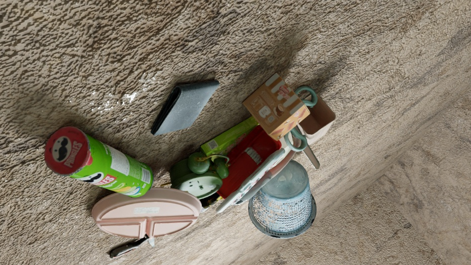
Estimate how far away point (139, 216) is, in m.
0.953
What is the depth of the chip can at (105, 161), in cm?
75.4
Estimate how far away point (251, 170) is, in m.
0.981
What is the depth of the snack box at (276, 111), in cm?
96.1
